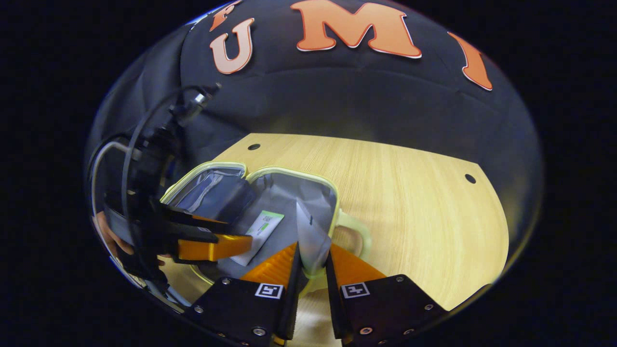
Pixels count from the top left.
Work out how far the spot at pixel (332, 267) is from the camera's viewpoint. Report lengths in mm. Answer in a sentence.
Measured from the camera, the spot at pixel (332, 267) is 96 millimeters away.
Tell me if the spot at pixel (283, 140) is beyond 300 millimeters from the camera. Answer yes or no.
Yes
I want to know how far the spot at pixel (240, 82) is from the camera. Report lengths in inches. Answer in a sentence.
The spot at pixel (240, 82) is at a depth of 18.2 inches.
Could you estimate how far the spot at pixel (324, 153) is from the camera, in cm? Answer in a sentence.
The spot at pixel (324, 153) sits 51.1 centimeters from the camera.
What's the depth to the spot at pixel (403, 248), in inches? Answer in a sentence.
Measured from the camera, the spot at pixel (403, 248) is 9.4 inches away.
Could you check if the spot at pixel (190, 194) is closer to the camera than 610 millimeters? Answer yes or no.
Yes
